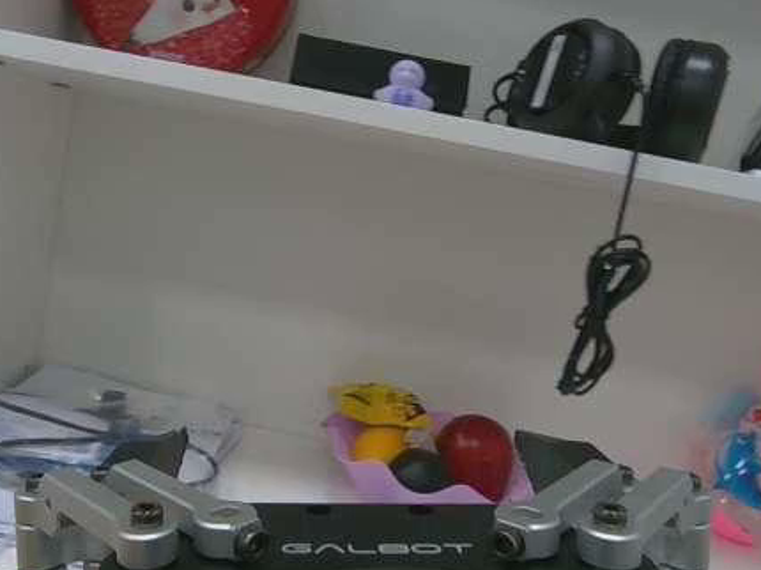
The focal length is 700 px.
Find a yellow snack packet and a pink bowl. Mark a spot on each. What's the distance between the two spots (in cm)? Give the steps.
Yellow snack packet: pixel (376, 404), depth ≈ 68.5 cm
Pink bowl: pixel (372, 475), depth ≈ 59.8 cm
Offset in the image plane ≈ 4.7 cm
Depth offset = 68.5 − 59.8 = 8.7 cm
Straight-line distance = √(offset in the image plane² + depth offset²) = √(4.7² + 8.7²) = 9.9 cm
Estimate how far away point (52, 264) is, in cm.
76.7
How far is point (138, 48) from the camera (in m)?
0.655
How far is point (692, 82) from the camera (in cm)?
51.1
